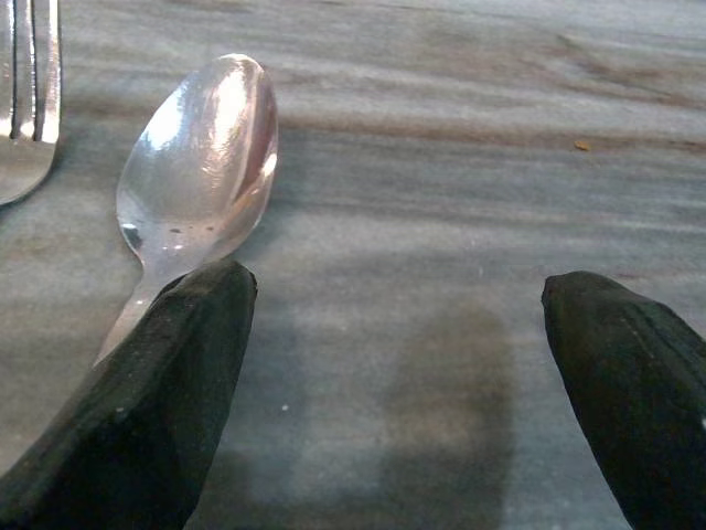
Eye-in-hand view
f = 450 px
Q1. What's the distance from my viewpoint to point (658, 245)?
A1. 13.8 centimetres

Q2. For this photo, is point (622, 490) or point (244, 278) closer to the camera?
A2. point (622, 490)

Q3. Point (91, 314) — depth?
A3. 10.1 centimetres

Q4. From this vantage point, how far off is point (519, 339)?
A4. 11.3 centimetres

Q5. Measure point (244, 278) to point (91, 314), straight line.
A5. 3.9 centimetres

